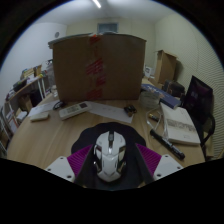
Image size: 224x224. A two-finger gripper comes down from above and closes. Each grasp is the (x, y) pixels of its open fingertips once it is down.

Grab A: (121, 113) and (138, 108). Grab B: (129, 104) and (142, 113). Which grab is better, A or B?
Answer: A

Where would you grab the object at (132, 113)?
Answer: [[124, 106], [136, 115]]

